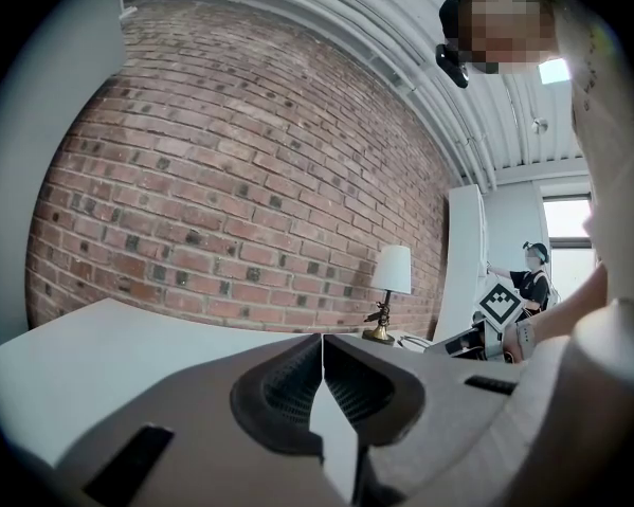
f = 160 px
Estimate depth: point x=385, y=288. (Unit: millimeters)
I'd say 523 mm.

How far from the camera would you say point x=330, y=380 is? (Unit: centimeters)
It's 9.3 cm away.

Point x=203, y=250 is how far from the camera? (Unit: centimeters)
Its depth is about 38.1 cm.

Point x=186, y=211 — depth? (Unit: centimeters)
I'd say 35.6 cm.

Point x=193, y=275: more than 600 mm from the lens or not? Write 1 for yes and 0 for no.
0

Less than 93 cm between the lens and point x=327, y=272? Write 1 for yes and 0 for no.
1

